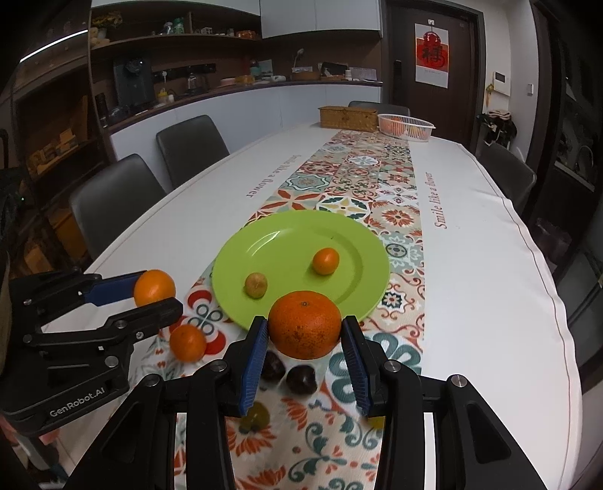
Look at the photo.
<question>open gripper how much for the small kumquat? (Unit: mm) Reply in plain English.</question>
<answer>The small kumquat has a width of 32 millimetres.</answer>
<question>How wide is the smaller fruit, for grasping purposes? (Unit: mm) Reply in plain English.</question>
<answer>The width across the smaller fruit works out to 27 millimetres.</answer>
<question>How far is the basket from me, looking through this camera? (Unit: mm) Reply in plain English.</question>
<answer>Seen from the camera, the basket lies at a depth of 763 millimetres.</answer>
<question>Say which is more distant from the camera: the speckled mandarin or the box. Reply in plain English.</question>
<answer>Of the speckled mandarin and the box, the camera is farther from the box.</answer>
